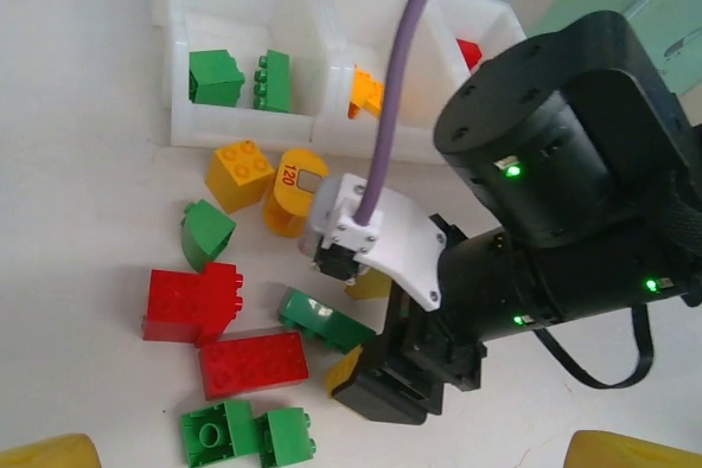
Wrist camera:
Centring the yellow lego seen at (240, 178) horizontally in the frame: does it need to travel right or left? Right.
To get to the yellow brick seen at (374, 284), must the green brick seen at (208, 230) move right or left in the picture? Right.
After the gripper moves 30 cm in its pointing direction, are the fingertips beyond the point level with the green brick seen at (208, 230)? Yes.
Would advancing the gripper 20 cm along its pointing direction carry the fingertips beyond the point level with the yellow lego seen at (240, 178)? No.
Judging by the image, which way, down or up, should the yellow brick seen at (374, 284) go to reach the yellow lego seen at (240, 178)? Up.
